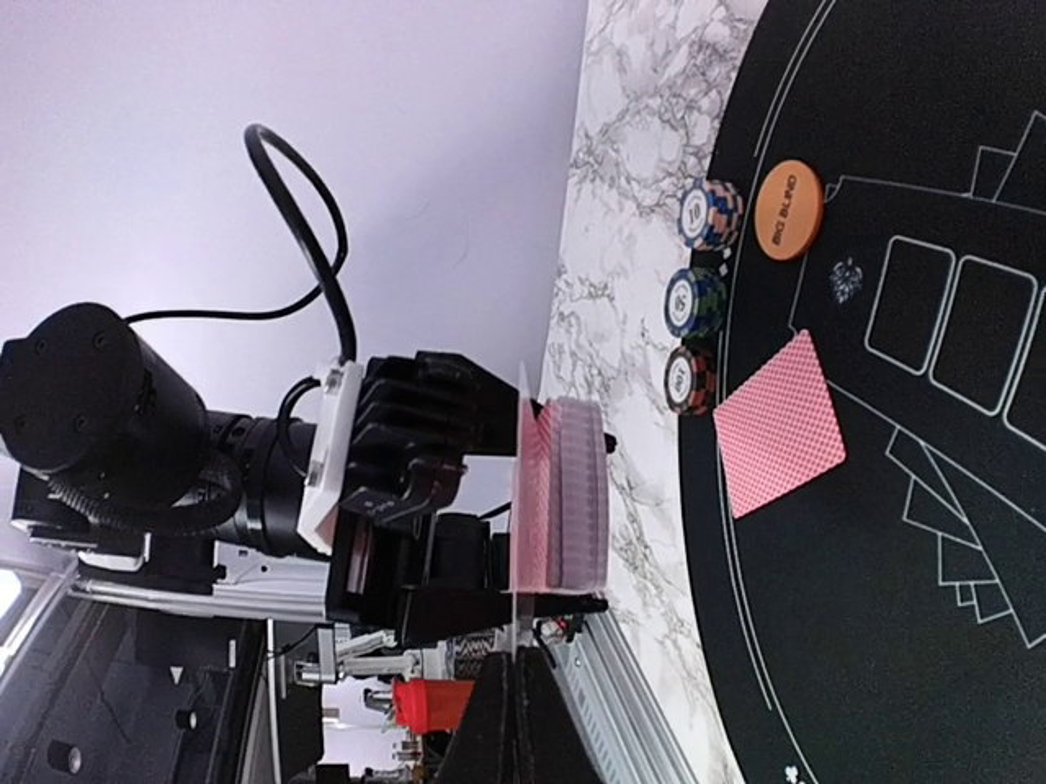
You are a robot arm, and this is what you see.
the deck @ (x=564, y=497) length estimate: 2.5 in
